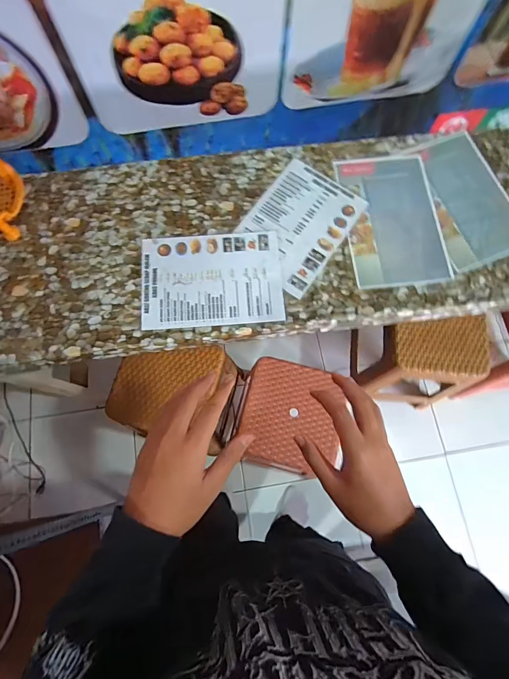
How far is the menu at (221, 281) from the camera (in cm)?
76.1
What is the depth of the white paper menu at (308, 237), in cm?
80.3
